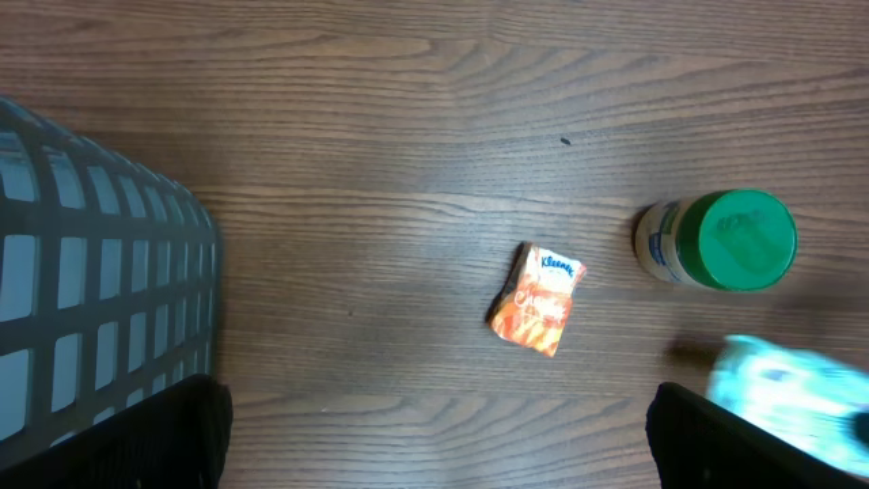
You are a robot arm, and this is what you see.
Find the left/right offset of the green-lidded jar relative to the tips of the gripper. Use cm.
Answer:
right 17.7 cm
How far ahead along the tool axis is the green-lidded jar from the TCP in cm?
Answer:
18.0 cm
